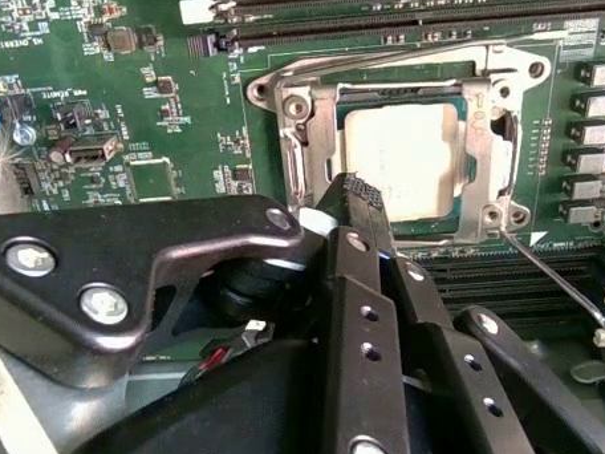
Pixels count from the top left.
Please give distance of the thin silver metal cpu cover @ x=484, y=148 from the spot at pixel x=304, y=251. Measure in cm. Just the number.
8.8
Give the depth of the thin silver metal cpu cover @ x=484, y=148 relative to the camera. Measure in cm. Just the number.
17.4
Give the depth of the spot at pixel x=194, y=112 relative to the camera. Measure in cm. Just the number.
18.7
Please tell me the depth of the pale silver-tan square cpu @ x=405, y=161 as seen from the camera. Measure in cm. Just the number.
18.5
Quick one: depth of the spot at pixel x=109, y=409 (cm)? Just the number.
7.0
